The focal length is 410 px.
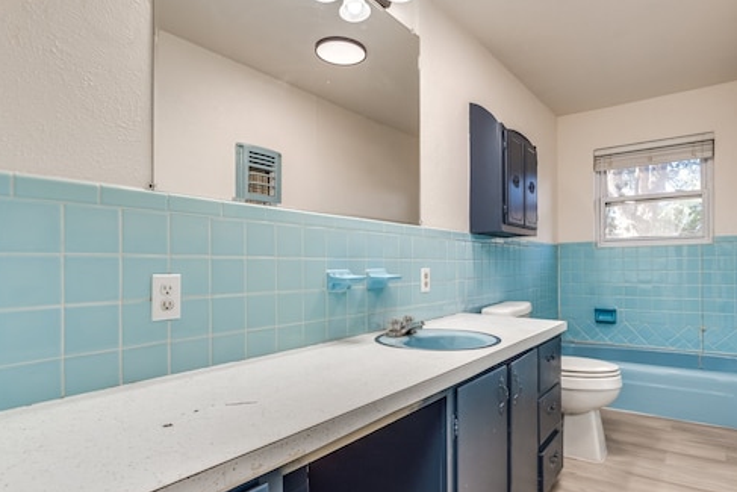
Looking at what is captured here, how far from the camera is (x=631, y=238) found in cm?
335

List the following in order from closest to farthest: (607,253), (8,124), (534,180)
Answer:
(8,124), (534,180), (607,253)

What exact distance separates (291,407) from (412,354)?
534 millimetres

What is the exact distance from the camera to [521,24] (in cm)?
236

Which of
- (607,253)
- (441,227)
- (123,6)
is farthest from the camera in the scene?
(607,253)

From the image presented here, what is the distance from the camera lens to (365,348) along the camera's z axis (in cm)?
136

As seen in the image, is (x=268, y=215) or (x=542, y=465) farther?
(x=542, y=465)

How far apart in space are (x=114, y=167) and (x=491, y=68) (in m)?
2.37

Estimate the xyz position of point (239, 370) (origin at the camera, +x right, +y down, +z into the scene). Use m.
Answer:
(-0.33, 0.33, 1.11)

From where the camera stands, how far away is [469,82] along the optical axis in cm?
244

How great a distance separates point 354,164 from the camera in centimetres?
172

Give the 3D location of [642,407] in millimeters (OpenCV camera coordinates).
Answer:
(1905, 1125, 2658)

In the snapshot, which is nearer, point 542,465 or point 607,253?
point 542,465

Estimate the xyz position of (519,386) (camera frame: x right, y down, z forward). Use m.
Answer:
(0.54, 0.50, 1.41)

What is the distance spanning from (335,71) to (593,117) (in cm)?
288

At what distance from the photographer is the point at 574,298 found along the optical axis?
3562mm

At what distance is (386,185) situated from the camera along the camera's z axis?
72.2 inches

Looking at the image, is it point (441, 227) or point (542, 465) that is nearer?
point (542, 465)

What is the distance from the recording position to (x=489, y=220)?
227cm

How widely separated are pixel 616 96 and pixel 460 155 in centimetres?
188

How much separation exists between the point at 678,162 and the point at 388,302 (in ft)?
9.83

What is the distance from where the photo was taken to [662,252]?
3.17 m

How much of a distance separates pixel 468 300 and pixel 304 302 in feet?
3.79
